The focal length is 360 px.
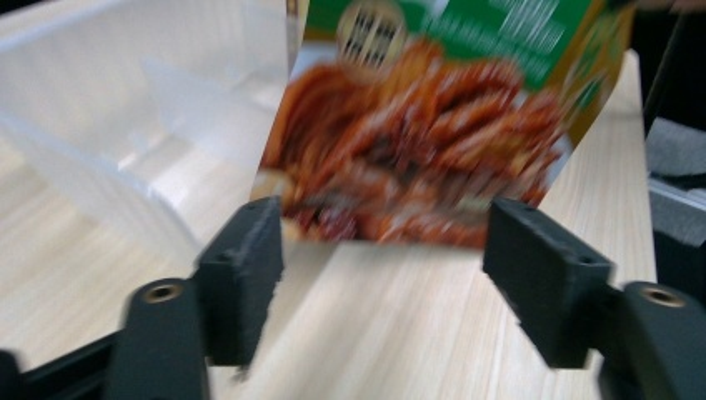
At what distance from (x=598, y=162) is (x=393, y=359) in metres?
0.243

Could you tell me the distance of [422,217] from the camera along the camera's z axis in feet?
0.662

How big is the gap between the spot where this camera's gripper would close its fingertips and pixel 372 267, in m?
0.106

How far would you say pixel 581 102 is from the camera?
0.173 m

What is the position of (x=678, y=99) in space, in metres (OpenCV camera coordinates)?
(1.158, -0.360, 1.278)

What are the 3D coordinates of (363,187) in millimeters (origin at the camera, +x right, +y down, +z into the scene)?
(5, -6, 181)

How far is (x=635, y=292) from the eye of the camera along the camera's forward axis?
63mm

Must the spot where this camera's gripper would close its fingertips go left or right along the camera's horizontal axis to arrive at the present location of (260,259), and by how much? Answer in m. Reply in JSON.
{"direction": "left", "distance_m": 0.030}

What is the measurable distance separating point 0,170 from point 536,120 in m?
0.321

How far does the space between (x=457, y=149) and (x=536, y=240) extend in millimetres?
106

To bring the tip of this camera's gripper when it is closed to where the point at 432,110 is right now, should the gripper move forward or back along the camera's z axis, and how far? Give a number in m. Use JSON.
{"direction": "forward", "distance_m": 0.050}

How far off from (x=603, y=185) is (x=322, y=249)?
226mm

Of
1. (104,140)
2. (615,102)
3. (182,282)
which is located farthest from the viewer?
(615,102)

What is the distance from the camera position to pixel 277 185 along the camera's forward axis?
0.173 metres

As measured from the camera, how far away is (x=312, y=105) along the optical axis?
154 millimetres

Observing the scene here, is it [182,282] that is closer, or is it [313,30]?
[182,282]

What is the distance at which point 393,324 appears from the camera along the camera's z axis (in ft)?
0.636

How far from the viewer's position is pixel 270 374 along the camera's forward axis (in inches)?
6.79

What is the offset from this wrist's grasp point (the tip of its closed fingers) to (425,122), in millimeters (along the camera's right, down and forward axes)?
(24, -43, 53)

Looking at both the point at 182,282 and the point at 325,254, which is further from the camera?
the point at 325,254

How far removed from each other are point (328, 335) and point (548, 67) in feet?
0.540

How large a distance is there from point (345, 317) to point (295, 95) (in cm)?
11.6

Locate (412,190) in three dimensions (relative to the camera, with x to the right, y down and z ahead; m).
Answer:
(0.031, -0.005, 0.189)

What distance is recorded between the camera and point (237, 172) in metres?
0.249

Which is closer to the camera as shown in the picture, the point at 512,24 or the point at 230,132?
the point at 512,24

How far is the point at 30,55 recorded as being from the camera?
17.6 cm

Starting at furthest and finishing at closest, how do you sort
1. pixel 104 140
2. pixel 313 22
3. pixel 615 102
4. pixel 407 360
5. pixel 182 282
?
1. pixel 615 102
2. pixel 104 140
3. pixel 407 360
4. pixel 313 22
5. pixel 182 282
